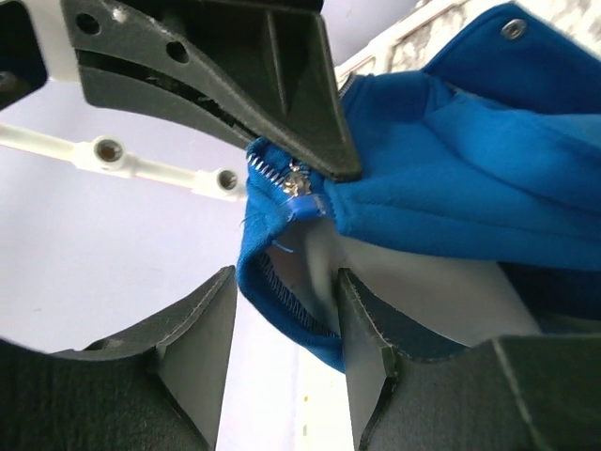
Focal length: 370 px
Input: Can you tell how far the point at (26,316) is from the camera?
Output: 58.2cm
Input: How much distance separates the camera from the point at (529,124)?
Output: 14.5cm
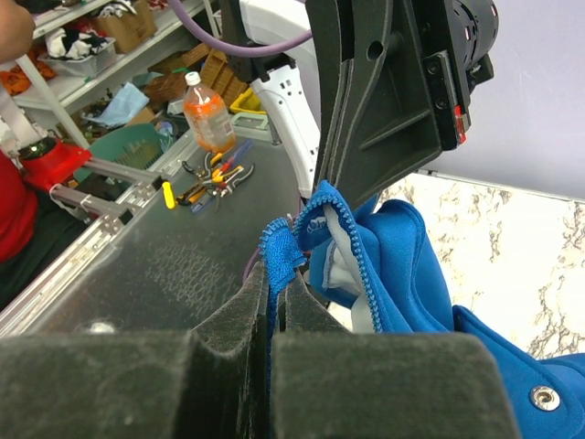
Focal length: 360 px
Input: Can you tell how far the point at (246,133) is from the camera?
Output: 97.5cm
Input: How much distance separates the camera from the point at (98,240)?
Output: 79.6cm
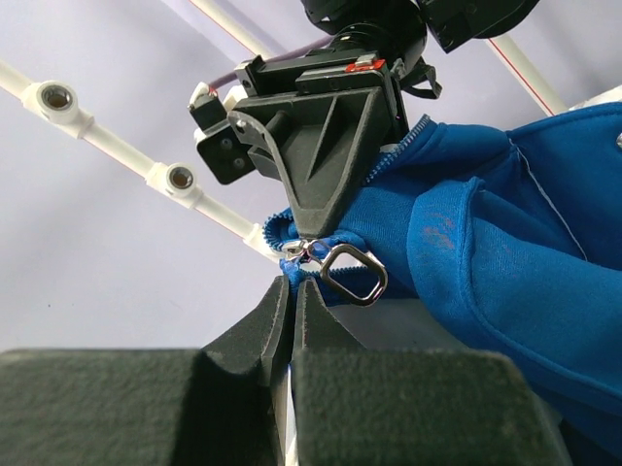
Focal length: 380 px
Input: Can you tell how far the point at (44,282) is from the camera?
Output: 59.7cm
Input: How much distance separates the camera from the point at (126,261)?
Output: 66.2cm
